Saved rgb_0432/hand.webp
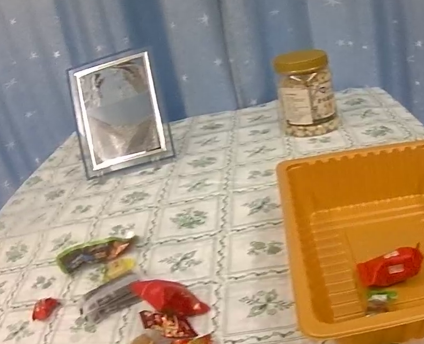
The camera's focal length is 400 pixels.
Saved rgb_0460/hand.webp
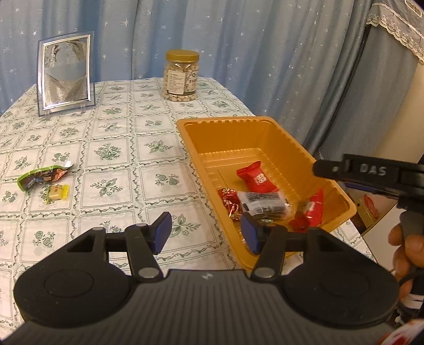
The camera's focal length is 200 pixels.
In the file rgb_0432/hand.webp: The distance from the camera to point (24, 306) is 18.4 inches.
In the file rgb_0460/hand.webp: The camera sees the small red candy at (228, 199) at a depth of 11.0 inches.
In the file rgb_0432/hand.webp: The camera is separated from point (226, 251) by 18.1 inches.
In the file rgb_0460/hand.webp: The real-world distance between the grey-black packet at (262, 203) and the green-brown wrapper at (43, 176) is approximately 13.9 inches.
